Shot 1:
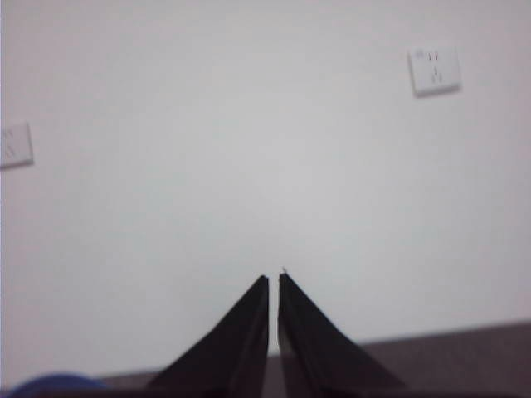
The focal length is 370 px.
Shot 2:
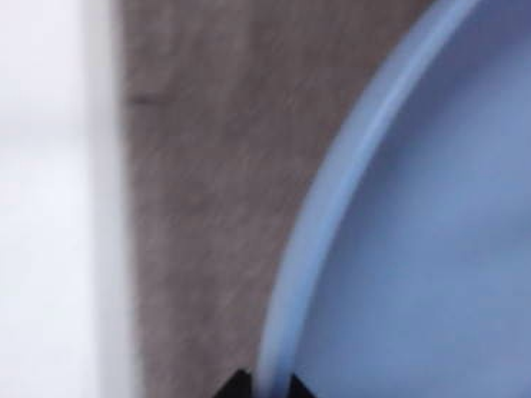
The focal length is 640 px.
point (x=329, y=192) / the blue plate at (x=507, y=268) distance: 8 cm
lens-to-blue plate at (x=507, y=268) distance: 16 cm
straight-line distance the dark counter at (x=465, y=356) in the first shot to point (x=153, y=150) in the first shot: 67 cm
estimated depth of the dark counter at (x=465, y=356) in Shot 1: 61 cm
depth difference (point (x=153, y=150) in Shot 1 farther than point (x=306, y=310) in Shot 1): 66 cm
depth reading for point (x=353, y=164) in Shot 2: 10 cm
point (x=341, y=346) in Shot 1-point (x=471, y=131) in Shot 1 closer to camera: point (x=341, y=346) in Shot 1
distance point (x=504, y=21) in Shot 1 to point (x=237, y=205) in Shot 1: 62 cm
